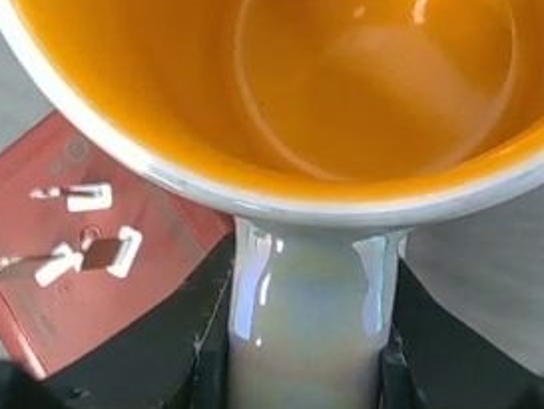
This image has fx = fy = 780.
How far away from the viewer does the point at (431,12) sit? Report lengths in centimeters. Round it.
Approximately 15 cm
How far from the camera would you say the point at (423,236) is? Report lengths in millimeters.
Approximately 199 mm
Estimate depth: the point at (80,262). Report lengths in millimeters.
Approximately 155 mm
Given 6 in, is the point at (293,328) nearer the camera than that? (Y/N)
Y
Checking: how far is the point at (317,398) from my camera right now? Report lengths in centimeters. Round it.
Approximately 10 cm
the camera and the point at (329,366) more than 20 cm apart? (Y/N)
N
